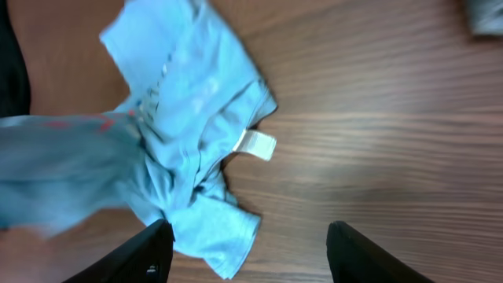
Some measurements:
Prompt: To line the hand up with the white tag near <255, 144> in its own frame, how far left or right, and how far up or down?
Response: 6 mm to the right and 56 mm down

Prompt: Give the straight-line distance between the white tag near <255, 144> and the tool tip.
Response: 204 mm

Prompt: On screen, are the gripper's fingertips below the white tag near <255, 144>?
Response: yes

